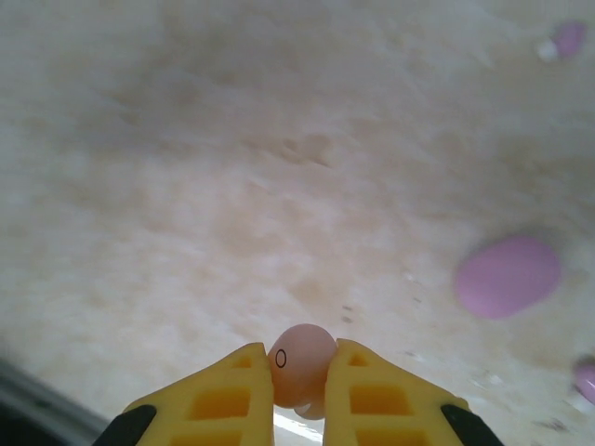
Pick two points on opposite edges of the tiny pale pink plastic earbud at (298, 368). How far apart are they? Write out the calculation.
True span ~ 1.9 cm
Opposite edges: (292, 408), (307, 324)
Apparent span = sqrt((307 - 292)**2 + (408 - 324)**2) = 85 px
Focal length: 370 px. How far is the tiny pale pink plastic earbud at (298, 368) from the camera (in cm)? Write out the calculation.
Depth = focal length * true span / apparent span = 370 * 1.9 / 85 = 8.3 cm
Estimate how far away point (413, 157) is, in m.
0.271
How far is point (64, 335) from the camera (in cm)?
36.9
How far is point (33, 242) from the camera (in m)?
0.406
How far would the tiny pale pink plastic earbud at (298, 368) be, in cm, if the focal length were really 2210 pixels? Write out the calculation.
Depth = focal length * true span / apparent span = 2210 * 1.9 / 85 = 49.4 cm
